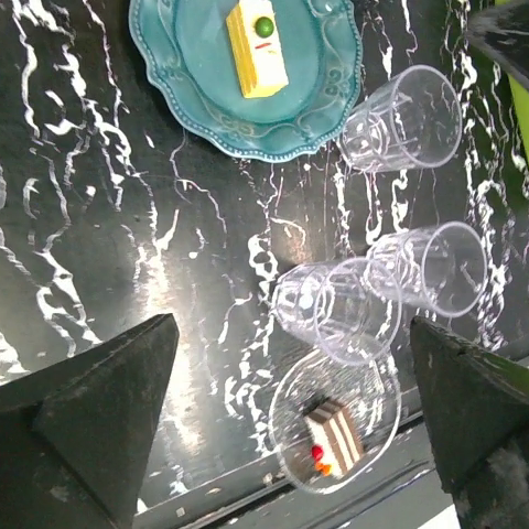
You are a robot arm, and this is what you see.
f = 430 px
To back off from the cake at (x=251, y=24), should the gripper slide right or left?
right
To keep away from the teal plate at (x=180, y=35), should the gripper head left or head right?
right
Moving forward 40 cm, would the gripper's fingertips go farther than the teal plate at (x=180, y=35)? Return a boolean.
true
